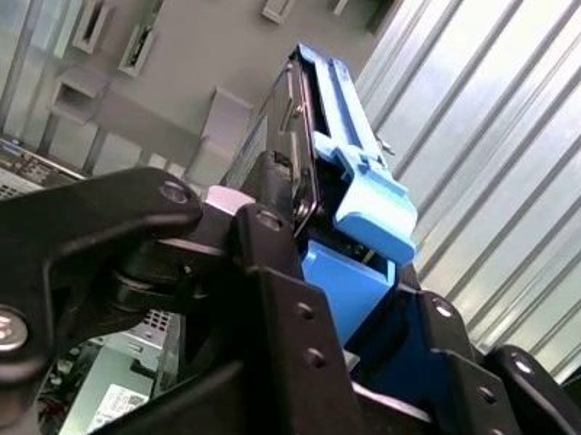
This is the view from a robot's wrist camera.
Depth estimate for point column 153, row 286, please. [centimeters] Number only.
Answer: 10.5
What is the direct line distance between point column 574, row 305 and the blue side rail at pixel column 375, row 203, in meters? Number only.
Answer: 0.517
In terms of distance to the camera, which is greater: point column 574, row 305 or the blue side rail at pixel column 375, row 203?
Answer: point column 574, row 305
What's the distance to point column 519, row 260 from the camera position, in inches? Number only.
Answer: 21.5
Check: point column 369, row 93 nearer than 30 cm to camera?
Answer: No
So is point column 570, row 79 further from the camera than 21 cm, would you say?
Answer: Yes
